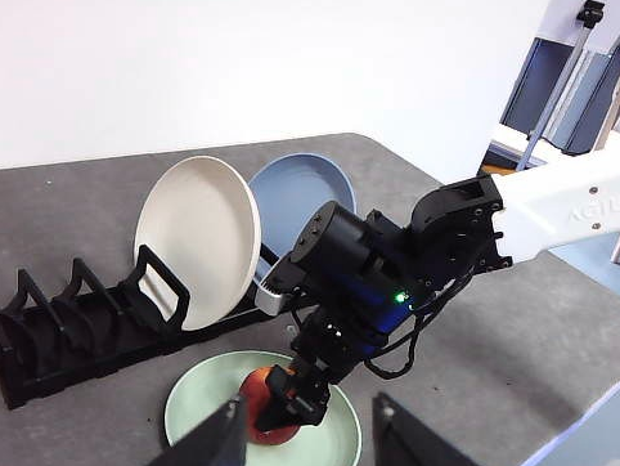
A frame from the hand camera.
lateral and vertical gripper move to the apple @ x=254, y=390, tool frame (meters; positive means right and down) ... (-0.056, 0.212)
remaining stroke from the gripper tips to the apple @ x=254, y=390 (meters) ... 0.391
